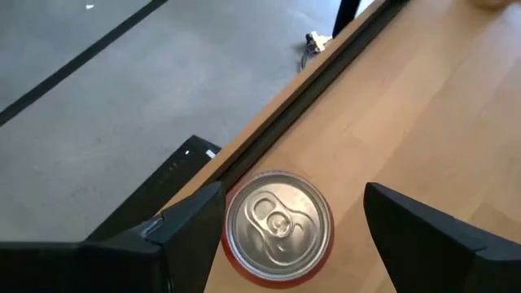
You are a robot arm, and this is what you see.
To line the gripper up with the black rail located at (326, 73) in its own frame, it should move 59mm to the right and 35mm up.
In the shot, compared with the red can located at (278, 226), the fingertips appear higher.
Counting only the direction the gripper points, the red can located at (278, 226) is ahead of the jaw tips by 12mm.
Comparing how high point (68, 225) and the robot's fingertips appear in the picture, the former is lower.
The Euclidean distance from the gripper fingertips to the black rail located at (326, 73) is 214mm.
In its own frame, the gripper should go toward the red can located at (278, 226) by 3mm to the left and 24mm down.
